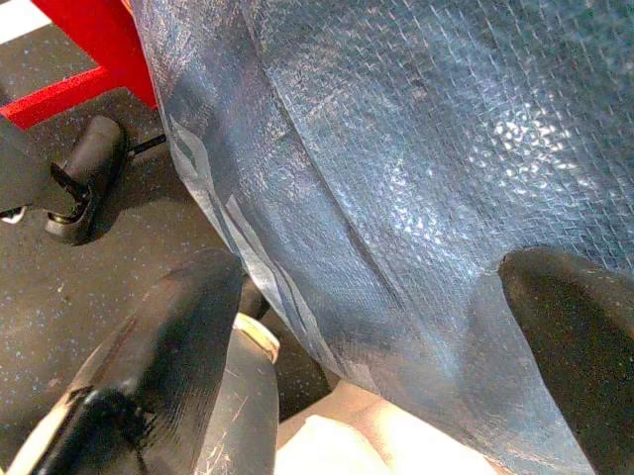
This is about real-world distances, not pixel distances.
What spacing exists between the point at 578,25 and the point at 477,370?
10.6cm

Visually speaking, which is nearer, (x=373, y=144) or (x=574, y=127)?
(x=574, y=127)

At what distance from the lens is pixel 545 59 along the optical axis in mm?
76

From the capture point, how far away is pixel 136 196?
0.630 meters

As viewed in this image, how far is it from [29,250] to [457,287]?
0.706m

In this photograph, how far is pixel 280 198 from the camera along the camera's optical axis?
176 mm

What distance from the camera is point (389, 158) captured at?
0.366ft

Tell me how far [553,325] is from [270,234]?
0.489ft

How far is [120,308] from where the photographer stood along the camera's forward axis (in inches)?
24.90

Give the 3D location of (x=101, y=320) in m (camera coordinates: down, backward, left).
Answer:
(0.139, -0.632, 0.340)

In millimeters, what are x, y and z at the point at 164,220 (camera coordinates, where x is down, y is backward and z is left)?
(-19, -632, 240)

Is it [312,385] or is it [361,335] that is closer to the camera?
[361,335]

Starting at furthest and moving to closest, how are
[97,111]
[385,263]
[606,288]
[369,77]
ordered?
[97,111] → [385,263] → [369,77] → [606,288]

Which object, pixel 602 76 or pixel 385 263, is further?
pixel 385 263

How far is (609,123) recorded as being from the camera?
0.075 m

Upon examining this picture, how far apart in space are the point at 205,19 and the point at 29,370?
0.693m

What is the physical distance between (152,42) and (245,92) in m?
0.121

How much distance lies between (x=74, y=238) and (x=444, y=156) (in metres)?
0.643

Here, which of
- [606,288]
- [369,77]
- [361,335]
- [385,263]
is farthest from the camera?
[361,335]

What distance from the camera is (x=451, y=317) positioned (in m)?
0.129

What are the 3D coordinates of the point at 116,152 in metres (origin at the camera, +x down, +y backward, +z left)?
(-0.121, -0.608, 0.305)

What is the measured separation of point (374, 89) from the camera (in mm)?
102

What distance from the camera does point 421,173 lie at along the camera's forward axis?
0.107m
